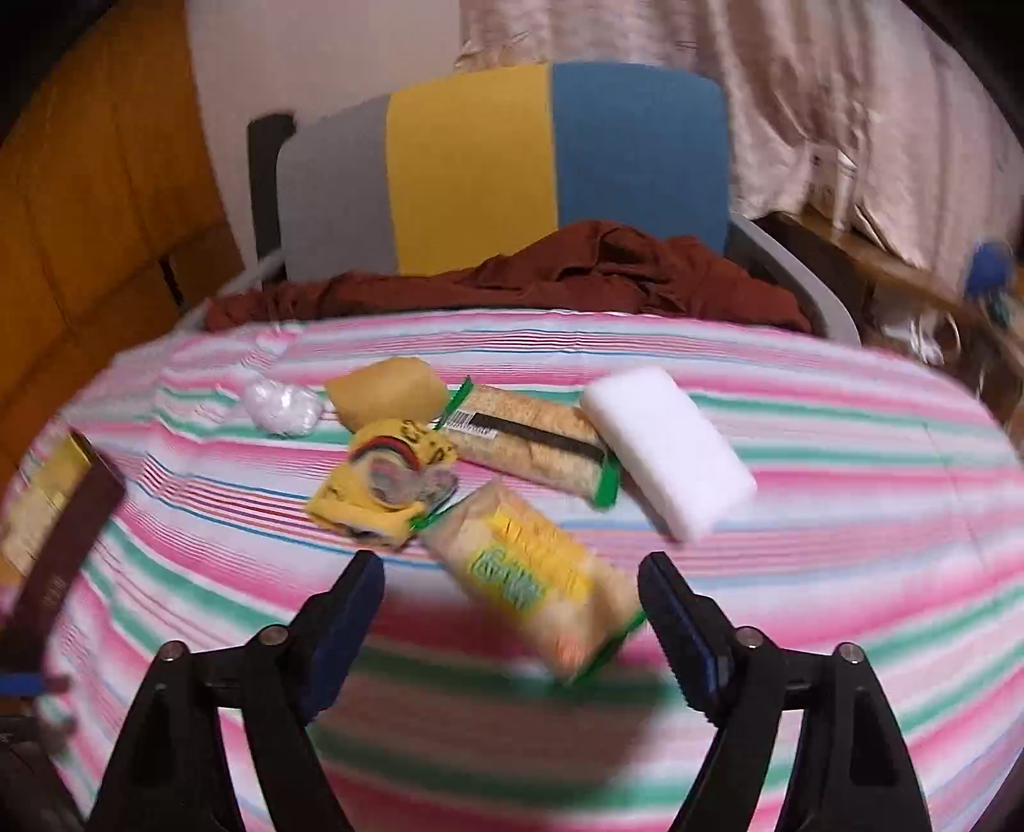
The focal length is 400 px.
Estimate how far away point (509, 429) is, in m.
0.214
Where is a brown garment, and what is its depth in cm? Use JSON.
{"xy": [595, 264], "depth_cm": 44.4}
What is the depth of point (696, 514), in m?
0.163
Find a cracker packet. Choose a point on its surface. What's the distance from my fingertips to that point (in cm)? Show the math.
Where the fingertips would meet: pixel (513, 557), depth ≈ 12.9 cm
Cracker packet: pixel (570, 602), depth ≈ 13.5 cm
Ahead = object depth - fingertip depth = 13.5 - 12.9 = 0.6 cm
Right of the fingertips ≈ 2.1 cm
Down from the fingertips ≈ 2.0 cm
Straight-line distance = √(ahead² + right² + down²) = √(0.6² + 2.1² + 2.0²) = 3.0 cm
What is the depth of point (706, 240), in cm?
67.7
